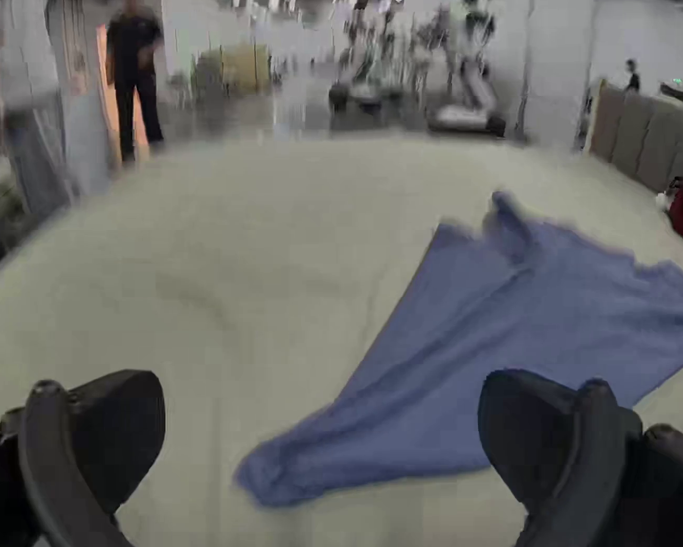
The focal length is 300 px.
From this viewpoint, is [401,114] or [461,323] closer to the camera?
[461,323]

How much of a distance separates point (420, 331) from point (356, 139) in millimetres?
872

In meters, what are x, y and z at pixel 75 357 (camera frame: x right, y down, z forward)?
(-0.360, 0.133, 0.293)

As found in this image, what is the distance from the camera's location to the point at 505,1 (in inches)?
88.00

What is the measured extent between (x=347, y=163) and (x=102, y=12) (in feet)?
26.46

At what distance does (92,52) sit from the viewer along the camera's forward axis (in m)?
3.85

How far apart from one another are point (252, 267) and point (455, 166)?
0.67 meters

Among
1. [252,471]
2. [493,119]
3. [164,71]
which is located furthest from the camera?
[164,71]

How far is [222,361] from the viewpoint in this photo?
322mm

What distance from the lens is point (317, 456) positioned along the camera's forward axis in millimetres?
239

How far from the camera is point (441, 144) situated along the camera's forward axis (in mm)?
992

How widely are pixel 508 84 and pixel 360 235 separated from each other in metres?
3.83

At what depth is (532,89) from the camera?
2.47 metres

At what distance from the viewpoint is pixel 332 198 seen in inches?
24.72

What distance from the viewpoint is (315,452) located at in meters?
0.24

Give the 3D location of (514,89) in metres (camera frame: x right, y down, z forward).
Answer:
(2.176, -2.143, 2.770)

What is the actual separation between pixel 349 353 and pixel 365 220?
29.5cm

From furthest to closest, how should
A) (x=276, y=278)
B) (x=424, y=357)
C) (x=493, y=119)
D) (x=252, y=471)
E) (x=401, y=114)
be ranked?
(x=401, y=114) > (x=493, y=119) > (x=276, y=278) > (x=424, y=357) > (x=252, y=471)

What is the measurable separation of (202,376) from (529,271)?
18.90 inches

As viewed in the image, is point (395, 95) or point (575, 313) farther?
point (395, 95)

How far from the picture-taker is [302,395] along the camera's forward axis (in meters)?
0.29

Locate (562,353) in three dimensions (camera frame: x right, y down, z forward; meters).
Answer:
(0.276, 0.110, 0.303)

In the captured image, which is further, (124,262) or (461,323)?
(124,262)
